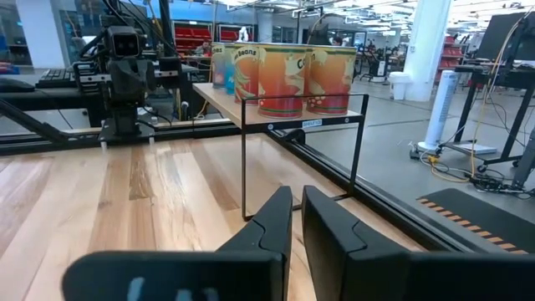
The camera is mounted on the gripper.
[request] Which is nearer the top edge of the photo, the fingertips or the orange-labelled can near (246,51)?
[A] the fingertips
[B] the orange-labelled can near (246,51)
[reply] [B] the orange-labelled can near (246,51)
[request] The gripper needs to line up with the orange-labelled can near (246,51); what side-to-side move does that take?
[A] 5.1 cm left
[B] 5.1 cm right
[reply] [A] 5.1 cm left
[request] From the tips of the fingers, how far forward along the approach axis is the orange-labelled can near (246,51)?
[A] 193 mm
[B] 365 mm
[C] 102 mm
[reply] [B] 365 mm
